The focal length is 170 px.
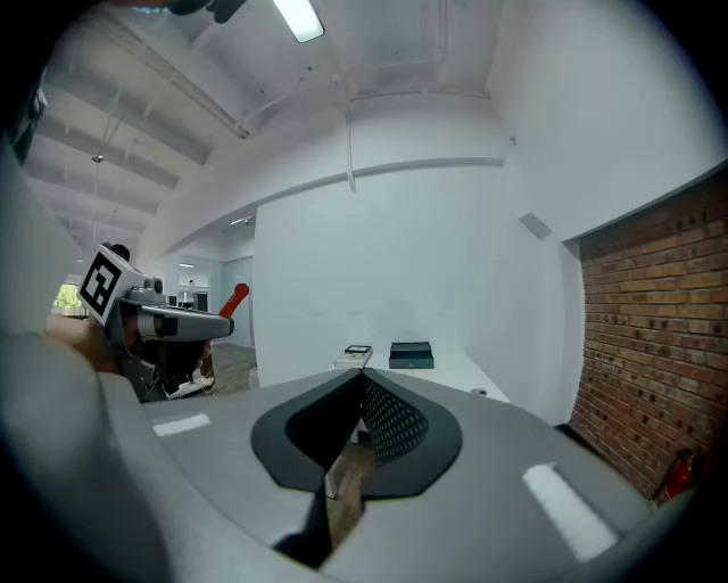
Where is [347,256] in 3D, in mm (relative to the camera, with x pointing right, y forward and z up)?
(-123, 1206, 227)

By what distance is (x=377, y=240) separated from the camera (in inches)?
45.66

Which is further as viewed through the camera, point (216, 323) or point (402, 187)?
point (402, 187)

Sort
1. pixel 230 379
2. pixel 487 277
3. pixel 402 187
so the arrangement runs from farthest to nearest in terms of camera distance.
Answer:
pixel 230 379 → pixel 402 187 → pixel 487 277

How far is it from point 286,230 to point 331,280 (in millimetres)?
625

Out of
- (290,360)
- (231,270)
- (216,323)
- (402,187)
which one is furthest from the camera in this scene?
(231,270)

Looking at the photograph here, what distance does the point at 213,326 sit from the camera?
0.506 ft

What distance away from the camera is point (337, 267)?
1220 mm

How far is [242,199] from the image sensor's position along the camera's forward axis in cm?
146.5

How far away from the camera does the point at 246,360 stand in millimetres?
2635

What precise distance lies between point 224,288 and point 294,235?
153.84 inches

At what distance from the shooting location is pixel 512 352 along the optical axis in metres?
0.904

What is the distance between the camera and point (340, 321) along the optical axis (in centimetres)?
119.2

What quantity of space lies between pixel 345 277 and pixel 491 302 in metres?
0.999

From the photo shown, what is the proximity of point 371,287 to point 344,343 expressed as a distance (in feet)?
1.435

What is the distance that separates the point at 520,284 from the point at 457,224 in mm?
583

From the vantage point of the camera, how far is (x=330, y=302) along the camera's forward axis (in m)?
1.218

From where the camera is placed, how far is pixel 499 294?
3.122 ft

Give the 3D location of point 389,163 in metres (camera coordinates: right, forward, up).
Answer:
(0.183, 1.109, 0.930)

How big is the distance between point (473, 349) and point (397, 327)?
0.524m

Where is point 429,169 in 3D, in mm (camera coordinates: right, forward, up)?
(482, 1094, 894)

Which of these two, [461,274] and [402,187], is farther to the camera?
[402,187]

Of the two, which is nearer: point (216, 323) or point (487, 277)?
point (216, 323)
